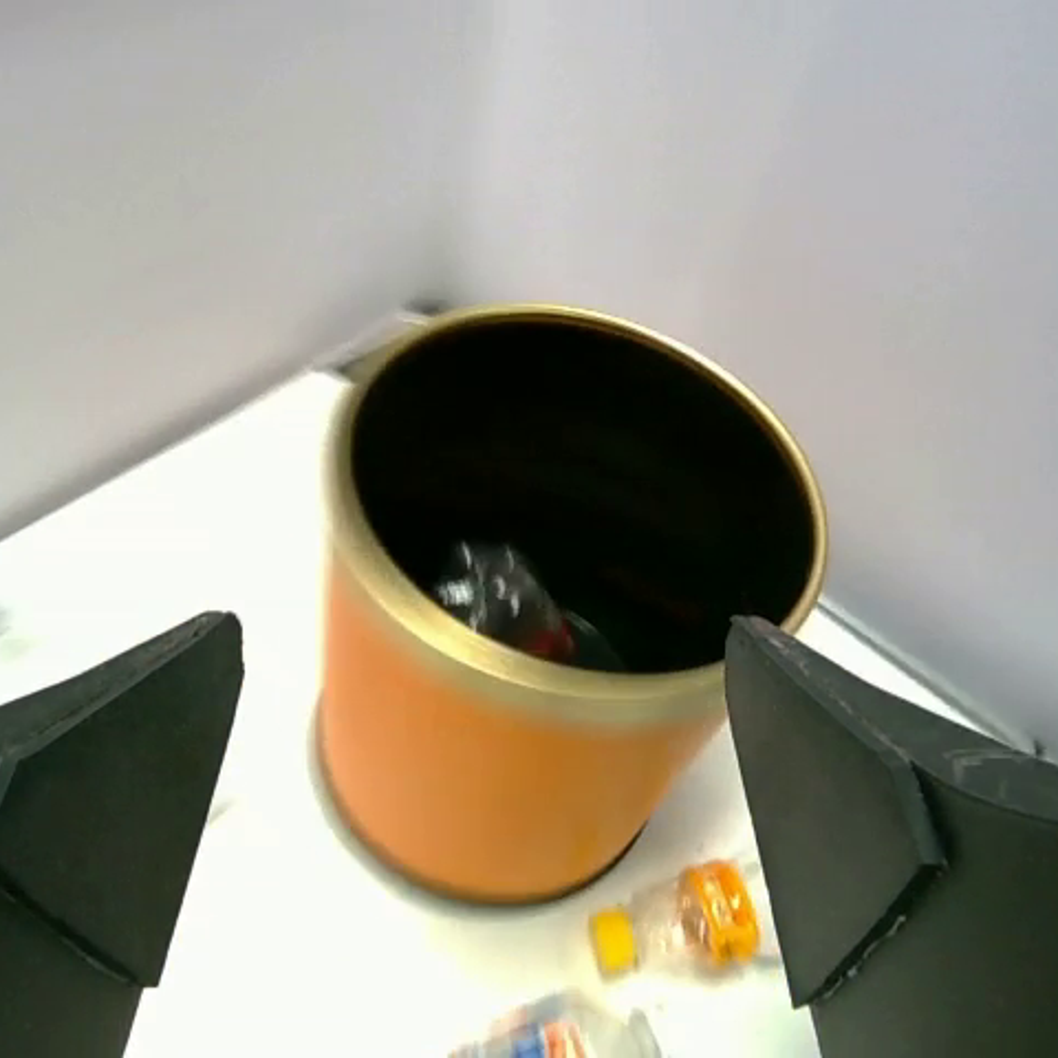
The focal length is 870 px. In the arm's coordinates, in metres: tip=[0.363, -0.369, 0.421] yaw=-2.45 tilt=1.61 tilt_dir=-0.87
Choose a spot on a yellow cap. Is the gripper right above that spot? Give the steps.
Yellow cap: at (611, 935)
Where the gripper would land: below the picture
Gap right in the picture ~ 0.141 m
Gap up in the picture ~ 0.068 m
Picture right, in the arm's axes = (cos(yaw), sin(yaw)) = (cos(-2.45), sin(-2.45)) = (-0.770, -0.638)
Picture up, in the arm's axes = (-sin(yaw), cos(yaw)) = (0.638, -0.770)
Move = gap right * picture right + gap up * picture up = 0.141 * (-0.770, -0.638) + 0.068 * (0.638, -0.770) = (-0.065, -0.142) m
Goal = tip + move = (0.363, -0.369) + (-0.065, -0.142) = (0.298, -0.511) m
Length of the move = sqrt((-0.065)**2 + (-0.142)**2) = 0.156 m
Lined up (within 0.02 m)? 0.156 >= 0.02, so no
